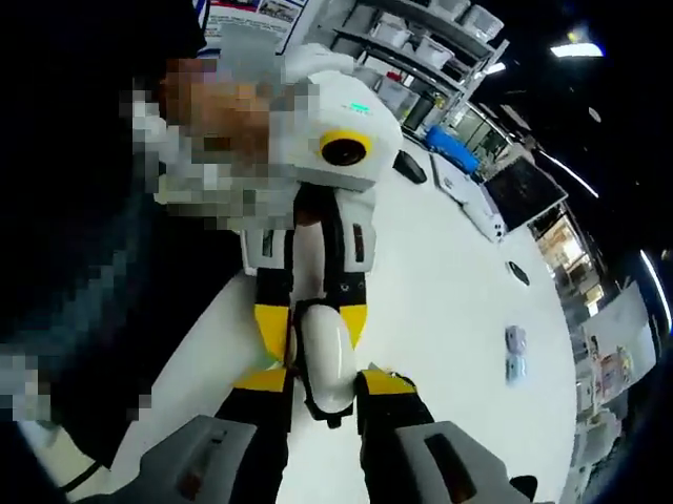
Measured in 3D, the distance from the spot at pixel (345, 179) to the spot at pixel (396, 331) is 14.0cm.
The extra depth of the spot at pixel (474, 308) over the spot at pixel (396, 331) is 6.9cm.
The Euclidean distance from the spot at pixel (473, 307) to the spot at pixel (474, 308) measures 0.3cm.
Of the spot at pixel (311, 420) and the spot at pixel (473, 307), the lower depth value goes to the spot at pixel (311, 420).
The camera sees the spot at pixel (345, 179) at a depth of 13.1cm.
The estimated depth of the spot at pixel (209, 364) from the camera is 12.1cm.
